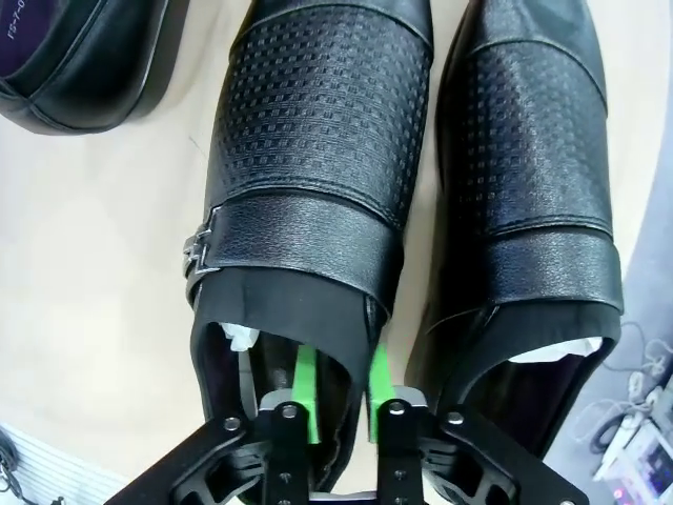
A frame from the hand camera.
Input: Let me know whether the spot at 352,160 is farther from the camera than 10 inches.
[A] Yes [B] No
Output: [B]
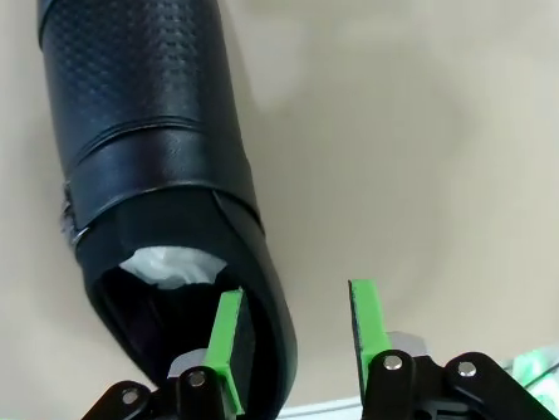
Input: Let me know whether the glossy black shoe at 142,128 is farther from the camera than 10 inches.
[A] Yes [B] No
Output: [B]
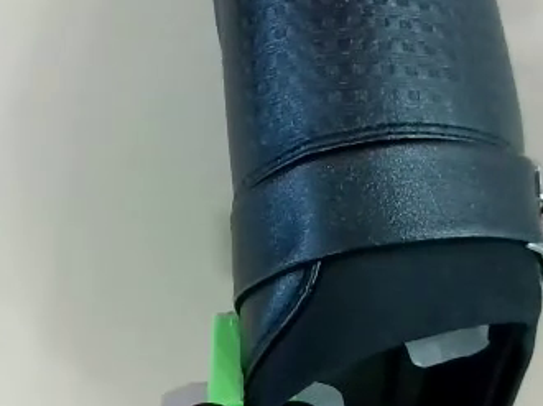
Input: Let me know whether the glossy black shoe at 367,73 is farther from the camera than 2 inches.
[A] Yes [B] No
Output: [A]
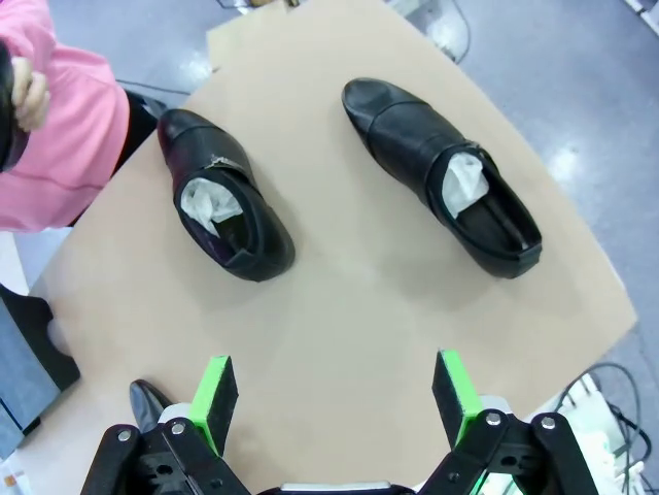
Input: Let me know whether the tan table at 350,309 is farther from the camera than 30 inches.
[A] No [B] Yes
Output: [A]
